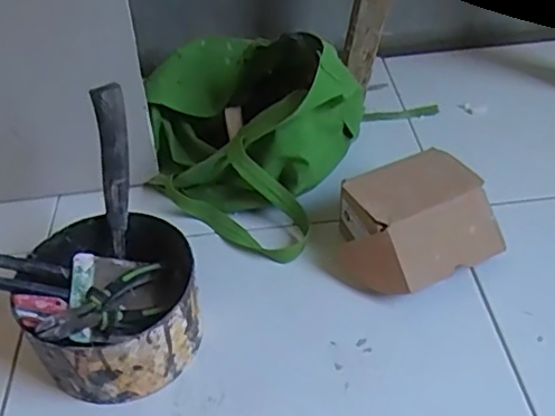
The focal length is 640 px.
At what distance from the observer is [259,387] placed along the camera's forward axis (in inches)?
24.72

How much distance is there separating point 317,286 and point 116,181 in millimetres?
246

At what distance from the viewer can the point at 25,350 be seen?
670 millimetres

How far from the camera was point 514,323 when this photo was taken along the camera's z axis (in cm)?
66.8

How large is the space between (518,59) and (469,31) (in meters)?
0.096

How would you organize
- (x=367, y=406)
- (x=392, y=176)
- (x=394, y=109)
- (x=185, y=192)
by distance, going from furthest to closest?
(x=394, y=109), (x=185, y=192), (x=392, y=176), (x=367, y=406)

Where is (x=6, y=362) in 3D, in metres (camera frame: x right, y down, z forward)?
(-0.280, 0.160, 0.666)

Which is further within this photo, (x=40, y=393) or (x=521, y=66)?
(x=521, y=66)

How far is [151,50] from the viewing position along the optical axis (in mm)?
1034

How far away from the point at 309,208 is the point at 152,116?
0.791 ft

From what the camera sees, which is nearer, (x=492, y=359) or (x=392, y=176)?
(x=492, y=359)

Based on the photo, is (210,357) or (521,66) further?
(521,66)

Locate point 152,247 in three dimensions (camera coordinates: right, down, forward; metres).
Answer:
(-0.135, 0.043, 0.697)

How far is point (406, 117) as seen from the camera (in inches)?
38.10

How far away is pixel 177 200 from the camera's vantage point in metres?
0.810

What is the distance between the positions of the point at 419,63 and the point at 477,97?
12.3 cm

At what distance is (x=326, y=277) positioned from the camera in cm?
73.0

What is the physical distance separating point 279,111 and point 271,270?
0.180 m

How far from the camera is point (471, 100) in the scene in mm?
981

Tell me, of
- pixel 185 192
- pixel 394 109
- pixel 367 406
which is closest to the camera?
pixel 367 406

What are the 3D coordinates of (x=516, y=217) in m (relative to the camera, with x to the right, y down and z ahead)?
(0.284, 0.011, 0.759)

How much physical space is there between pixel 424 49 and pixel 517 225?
0.443m

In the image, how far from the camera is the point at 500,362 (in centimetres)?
63.7
